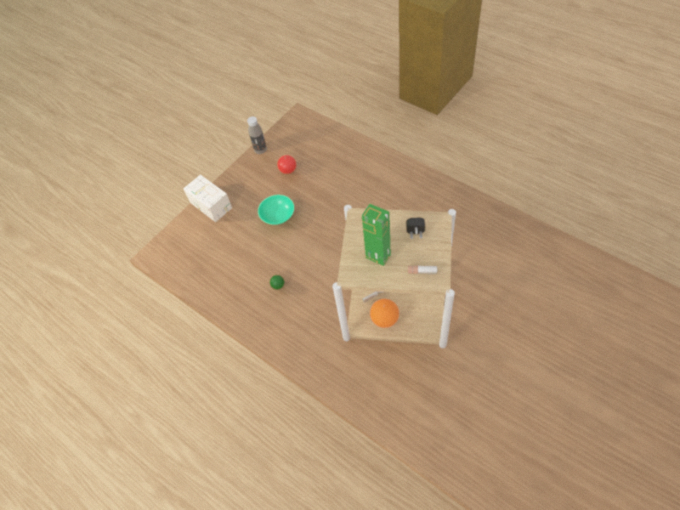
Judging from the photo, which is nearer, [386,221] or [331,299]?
[386,221]

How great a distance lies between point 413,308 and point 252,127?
794 mm

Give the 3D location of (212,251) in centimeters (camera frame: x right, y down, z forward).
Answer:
(-38.7, -1.2, 177.5)

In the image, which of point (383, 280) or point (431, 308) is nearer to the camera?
point (383, 280)

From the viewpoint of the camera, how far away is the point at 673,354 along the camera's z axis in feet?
4.835

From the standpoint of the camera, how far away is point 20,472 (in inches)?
88.27

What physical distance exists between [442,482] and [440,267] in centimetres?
50.2

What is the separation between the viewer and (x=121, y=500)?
215.2 centimetres

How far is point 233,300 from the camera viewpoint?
1.675 metres

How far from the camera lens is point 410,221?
4.507ft

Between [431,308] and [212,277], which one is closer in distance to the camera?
[431,308]

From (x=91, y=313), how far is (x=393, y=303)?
164.6 centimetres

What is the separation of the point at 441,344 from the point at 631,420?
480 millimetres

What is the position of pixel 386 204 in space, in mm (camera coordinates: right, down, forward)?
(144, -157, 1813)

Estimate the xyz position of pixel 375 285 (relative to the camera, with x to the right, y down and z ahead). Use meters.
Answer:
(0.081, 0.069, 1.335)

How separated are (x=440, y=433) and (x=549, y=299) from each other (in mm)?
481

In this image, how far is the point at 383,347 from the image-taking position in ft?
5.102

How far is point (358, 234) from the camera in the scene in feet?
4.645

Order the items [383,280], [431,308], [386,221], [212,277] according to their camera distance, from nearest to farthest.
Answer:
[386,221] → [383,280] → [431,308] → [212,277]

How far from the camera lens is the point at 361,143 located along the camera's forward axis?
1.962 metres

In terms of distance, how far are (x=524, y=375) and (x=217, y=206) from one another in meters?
1.011

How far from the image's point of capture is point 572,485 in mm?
1330

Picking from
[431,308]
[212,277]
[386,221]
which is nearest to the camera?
[386,221]
